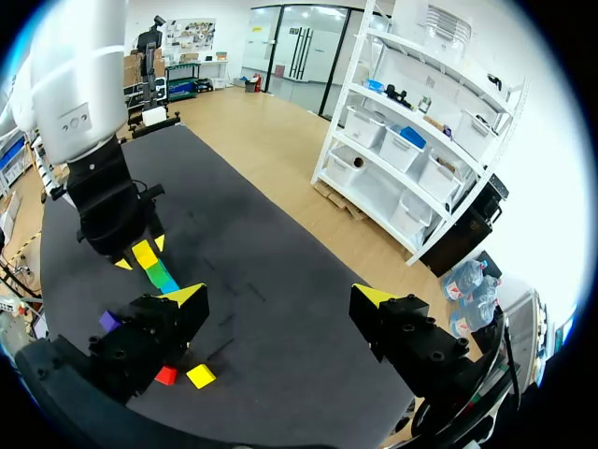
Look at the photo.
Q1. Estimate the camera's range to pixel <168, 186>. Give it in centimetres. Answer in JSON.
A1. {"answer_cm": 46}

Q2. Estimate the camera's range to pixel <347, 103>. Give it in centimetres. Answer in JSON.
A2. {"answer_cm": 259}

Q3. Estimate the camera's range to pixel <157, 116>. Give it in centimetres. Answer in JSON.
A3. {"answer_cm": 166}

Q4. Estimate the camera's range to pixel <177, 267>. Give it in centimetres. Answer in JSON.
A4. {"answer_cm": 33}

